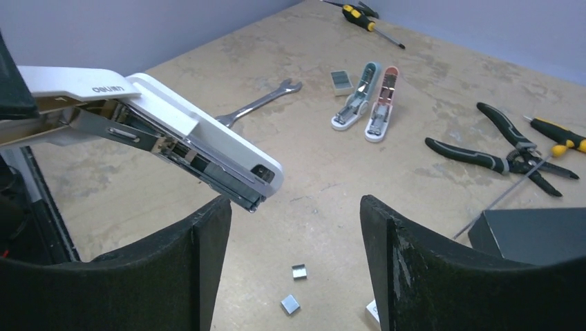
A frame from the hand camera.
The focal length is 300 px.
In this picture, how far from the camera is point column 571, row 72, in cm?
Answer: 49.8 centimeters
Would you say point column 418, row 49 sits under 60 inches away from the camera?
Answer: Yep
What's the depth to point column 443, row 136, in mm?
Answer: 423 millimeters
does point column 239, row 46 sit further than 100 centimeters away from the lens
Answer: Nope
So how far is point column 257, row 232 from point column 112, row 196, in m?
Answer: 0.207 meters
